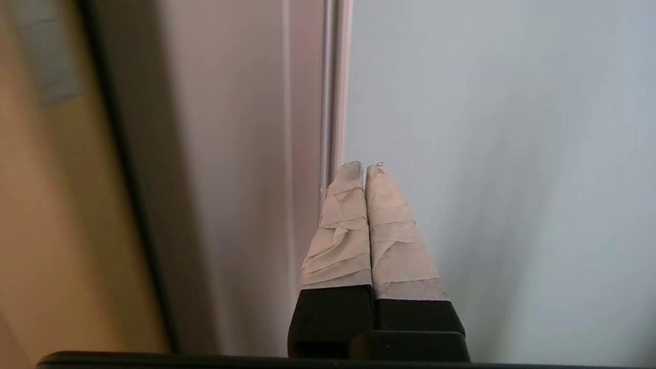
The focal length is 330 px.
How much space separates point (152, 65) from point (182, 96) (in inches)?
2.26

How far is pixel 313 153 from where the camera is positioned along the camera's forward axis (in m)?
0.526

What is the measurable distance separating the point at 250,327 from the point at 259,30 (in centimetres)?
55.6

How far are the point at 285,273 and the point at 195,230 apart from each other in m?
0.183

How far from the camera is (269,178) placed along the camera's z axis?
548 mm

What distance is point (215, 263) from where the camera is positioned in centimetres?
62.8

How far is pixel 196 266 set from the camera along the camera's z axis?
0.640 metres

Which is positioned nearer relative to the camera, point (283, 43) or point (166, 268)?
point (283, 43)

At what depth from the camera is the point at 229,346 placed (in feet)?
2.346

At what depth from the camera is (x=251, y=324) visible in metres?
0.681

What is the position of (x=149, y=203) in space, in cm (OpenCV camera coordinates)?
(-32.0, 2.8, 59.8)

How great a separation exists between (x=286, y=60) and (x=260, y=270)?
0.370 meters

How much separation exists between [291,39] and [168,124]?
0.240m

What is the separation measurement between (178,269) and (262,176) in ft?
0.906

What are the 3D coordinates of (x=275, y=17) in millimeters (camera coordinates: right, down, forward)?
(-71, -230, 452)

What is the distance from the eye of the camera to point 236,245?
0.605 m

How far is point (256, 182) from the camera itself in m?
0.555

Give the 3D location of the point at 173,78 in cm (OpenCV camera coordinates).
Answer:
(-23.1, -16.3, 50.1)

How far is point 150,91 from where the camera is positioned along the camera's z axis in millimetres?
513

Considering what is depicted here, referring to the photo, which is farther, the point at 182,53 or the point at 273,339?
the point at 273,339

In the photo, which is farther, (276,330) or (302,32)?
(276,330)
